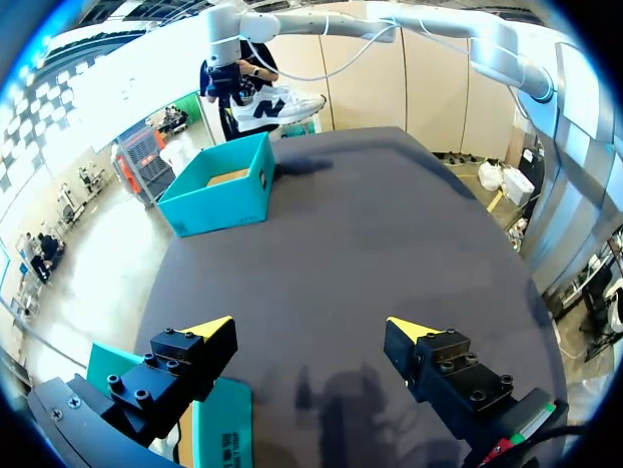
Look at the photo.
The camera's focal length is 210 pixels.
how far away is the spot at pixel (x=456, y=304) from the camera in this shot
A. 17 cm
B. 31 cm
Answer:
B
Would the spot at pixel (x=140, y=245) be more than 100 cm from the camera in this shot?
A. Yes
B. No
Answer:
A
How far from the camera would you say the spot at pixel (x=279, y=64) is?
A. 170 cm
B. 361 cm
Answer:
A
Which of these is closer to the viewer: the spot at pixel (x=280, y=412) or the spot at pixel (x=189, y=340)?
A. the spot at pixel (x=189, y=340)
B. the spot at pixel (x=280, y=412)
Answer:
A
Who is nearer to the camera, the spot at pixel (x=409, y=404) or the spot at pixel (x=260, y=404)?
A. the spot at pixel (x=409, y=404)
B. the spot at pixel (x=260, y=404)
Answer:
A
